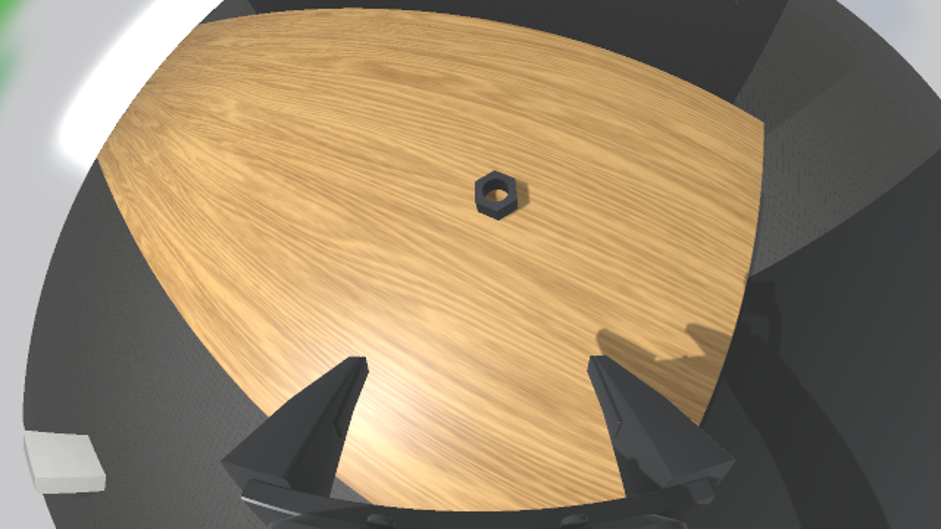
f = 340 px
> To center the gripper on the nut @ (491, 185), go left or right?
A. right
B. left
A. right
> is it lined up with the surface at (431, 207) within 0.02 m or not
A. No
B. Yes
A. No
> Along the gripper's pointing direction, how far is the fingertip plane from the nut @ (491, 185)?
A. 0.357 m
B. 0.244 m
B. 0.244 m
